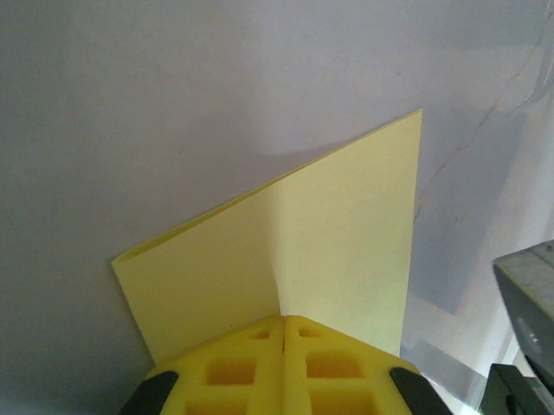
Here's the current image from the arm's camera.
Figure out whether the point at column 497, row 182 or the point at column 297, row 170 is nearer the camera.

the point at column 297, row 170

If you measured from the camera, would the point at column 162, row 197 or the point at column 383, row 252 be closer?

the point at column 162, row 197

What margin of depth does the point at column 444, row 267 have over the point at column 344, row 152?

8.3 cm

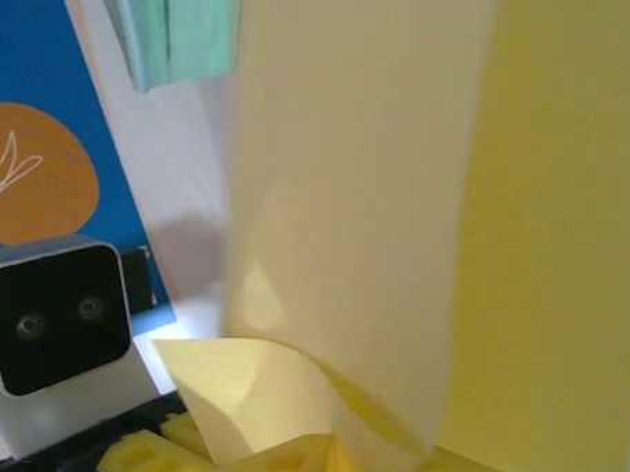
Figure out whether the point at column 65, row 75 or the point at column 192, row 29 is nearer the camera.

the point at column 192, row 29

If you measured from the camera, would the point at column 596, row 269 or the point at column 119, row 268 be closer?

the point at column 596, row 269

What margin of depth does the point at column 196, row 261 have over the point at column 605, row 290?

55.3 cm

